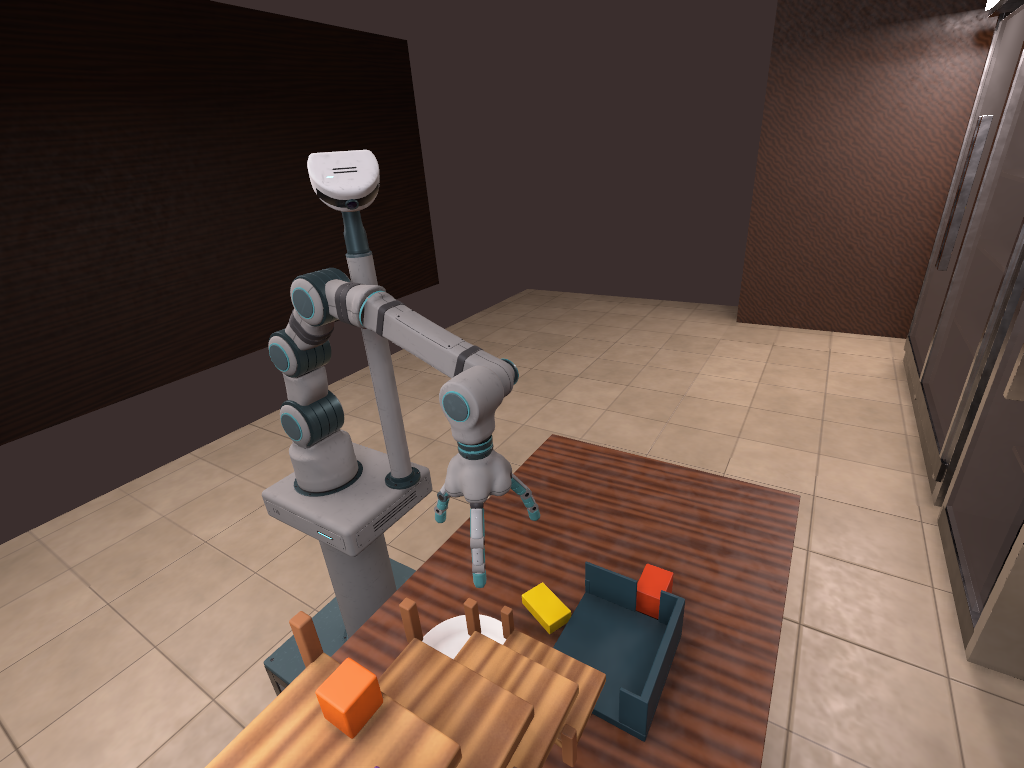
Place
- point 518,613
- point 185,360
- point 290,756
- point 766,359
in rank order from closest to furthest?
point 290,756 → point 518,613 → point 766,359 → point 185,360

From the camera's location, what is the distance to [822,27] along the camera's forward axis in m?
3.677

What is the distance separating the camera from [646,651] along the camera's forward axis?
79.8 cm

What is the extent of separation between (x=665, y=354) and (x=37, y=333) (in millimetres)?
4829

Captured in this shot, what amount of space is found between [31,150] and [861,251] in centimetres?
629.8

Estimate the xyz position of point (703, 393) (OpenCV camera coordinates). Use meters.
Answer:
(1.369, 0.068, 3.510)

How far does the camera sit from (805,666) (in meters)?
1.659

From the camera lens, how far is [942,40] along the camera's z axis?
338.5 centimetres

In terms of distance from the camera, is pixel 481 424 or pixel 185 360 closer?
pixel 481 424

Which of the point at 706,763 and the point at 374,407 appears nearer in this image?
the point at 706,763

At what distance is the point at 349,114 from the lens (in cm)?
549.0

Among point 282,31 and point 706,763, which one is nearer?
point 706,763

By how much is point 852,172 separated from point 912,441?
234.2 centimetres

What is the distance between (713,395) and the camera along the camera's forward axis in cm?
347.2

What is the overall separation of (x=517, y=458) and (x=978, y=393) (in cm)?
214.8

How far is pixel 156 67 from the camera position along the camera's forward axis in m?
3.925

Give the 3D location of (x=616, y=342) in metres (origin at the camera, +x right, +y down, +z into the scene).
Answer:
(0.969, -0.385, 4.551)

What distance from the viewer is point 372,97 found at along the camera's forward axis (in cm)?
571.0

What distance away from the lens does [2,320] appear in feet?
11.238

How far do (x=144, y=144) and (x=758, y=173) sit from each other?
5.096 metres

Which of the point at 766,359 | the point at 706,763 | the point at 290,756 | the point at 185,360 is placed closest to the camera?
the point at 290,756

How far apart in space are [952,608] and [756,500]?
1388 mm

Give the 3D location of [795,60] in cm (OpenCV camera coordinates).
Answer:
(221.3, -252.5, 383.1)
